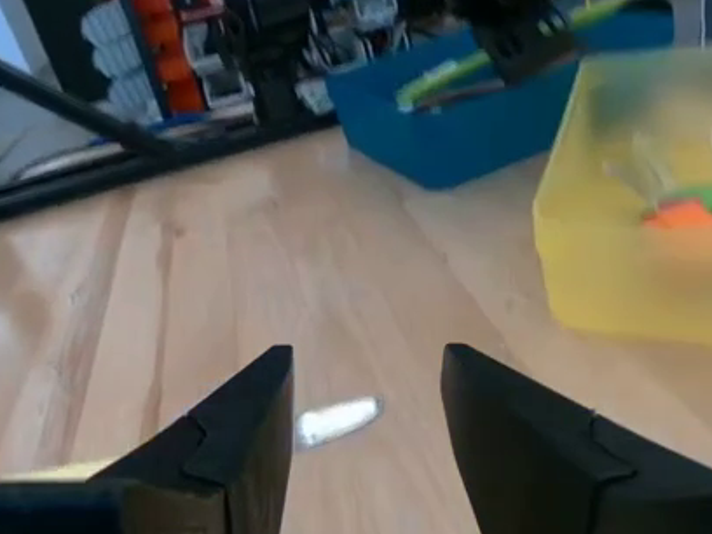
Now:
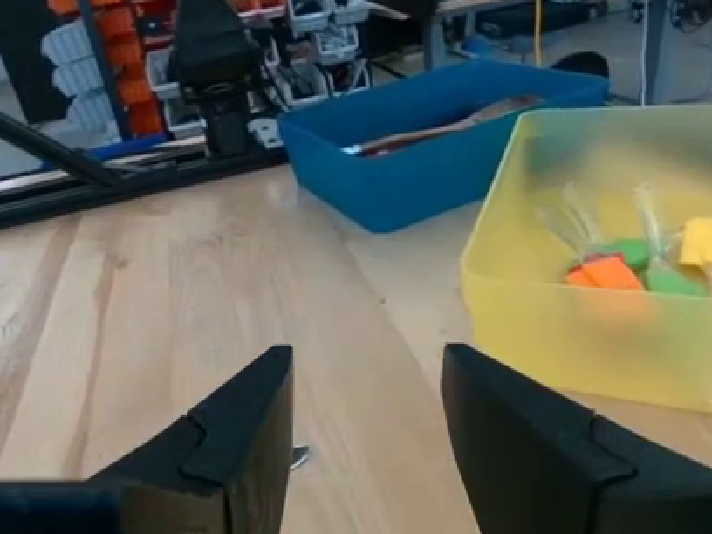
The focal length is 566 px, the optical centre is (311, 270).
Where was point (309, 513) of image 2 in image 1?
[386, 463]
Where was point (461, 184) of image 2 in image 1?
[521, 138]
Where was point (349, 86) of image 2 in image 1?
[390, 51]
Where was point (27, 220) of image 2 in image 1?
[84, 195]
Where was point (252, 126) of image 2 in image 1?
[300, 92]
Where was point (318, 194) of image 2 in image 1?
[372, 156]
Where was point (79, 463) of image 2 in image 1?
[156, 422]
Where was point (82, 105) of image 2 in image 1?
[122, 85]
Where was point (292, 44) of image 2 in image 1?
[328, 12]
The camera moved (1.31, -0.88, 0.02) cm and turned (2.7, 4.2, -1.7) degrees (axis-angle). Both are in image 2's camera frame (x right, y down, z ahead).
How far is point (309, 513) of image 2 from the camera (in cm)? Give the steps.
Match in image 1: (386, 463)
Lens distortion: small
With the camera's turn undone = (386, 463) rotated by (-2.7, -4.2, 1.7) degrees = (339, 493)
Disparity in x = 339 - 309 = 30 px
Pixels from centre = 339 - 311 = 28 px
Depth = (focal length * move right - pixels from centre * move ahead) / disparity = (566 * 1.31 - 28 * 0.02) / 30 = (741.46 - 0.56) / 30 = 740.9 / 30 = 24.7 cm
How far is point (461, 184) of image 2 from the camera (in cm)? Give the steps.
Match in image 1: (521, 138)
Lens distortion: small
With the camera's turn undone = (521, 138) rotated by (-2.7, -4.2, 1.7) degrees = (477, 174)
Disparity in x = 477 - 461 = 16 px
Pixels from centre = 477 - 311 = 166 px
Depth = (focal length * move right - pixels from centre * move ahead) / disparity = (566 * 1.31 - 166 * 0.02) / 16 = (741.46 - 3.32) / 16 = 738.14 / 16 = 46.1 cm
